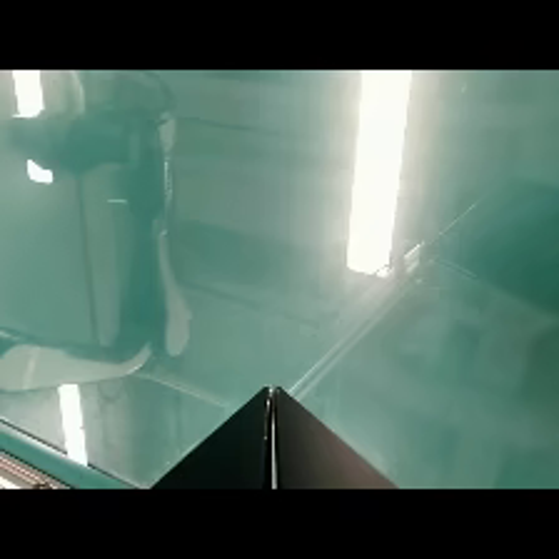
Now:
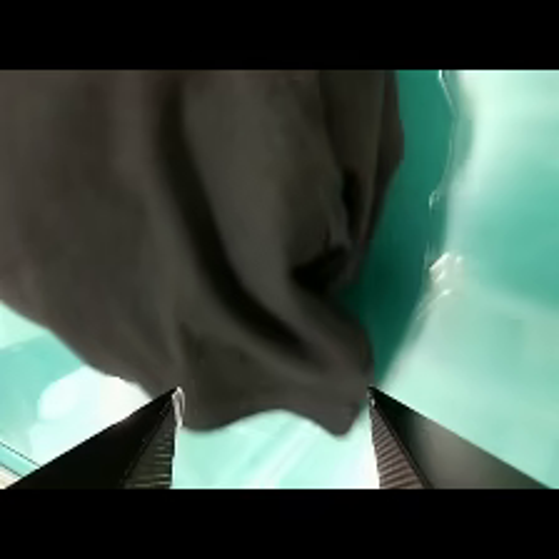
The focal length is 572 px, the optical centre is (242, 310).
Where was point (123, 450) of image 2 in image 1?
on the gripper
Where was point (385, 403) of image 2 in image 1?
on the gripper
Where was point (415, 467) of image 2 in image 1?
on the gripper
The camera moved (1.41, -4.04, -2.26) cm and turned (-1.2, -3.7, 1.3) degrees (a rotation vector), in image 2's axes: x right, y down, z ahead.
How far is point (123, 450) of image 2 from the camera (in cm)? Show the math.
Same point in image 1: it moves with the camera, so can't triangulate
Depth by eye ≈ 12.3 cm
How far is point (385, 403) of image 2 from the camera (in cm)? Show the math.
Same point in image 1: it moves with the camera, so can't triangulate
Depth by eye ≈ 15.1 cm
